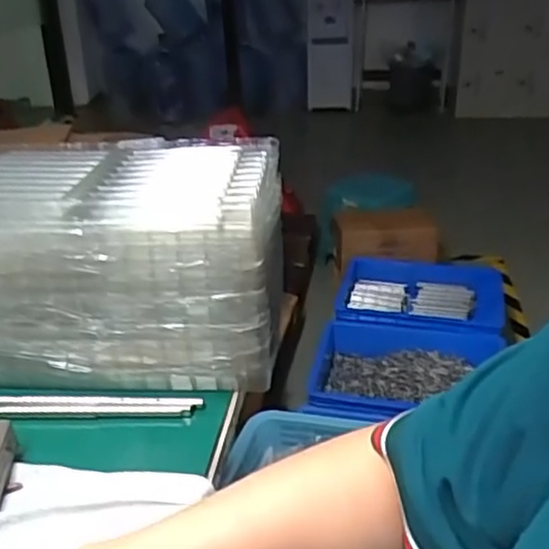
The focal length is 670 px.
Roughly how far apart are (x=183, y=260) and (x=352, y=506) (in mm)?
207

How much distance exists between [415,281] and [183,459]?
139.6 cm

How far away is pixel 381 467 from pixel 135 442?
0.732 feet

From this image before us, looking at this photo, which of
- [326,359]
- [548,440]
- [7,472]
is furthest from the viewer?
[326,359]

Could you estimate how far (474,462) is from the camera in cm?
30.4

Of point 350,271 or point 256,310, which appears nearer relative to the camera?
point 256,310

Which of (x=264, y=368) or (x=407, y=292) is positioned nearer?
(x=264, y=368)

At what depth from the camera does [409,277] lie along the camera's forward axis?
1.858m

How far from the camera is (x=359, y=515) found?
364 millimetres

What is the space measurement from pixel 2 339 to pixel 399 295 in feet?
4.712

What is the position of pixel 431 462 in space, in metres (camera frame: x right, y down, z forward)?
(0.076, 0.092, 0.332)

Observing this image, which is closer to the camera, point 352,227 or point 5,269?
point 5,269

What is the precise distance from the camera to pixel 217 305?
0.489 m

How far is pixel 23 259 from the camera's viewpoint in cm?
48.1

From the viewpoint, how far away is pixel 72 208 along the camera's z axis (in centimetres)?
47.7

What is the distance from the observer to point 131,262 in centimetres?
47.8

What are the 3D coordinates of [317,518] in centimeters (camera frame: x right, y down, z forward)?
(2.2, 12.9, 35.7)

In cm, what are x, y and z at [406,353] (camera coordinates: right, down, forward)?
(29.5, 17.9, 153.9)

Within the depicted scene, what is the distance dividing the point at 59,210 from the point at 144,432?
0.592 feet

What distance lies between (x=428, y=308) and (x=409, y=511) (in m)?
1.458

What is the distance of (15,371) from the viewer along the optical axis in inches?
20.64

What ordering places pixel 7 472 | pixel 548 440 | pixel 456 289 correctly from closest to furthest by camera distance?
pixel 548 440 < pixel 7 472 < pixel 456 289

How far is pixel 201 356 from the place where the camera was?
1.677 feet
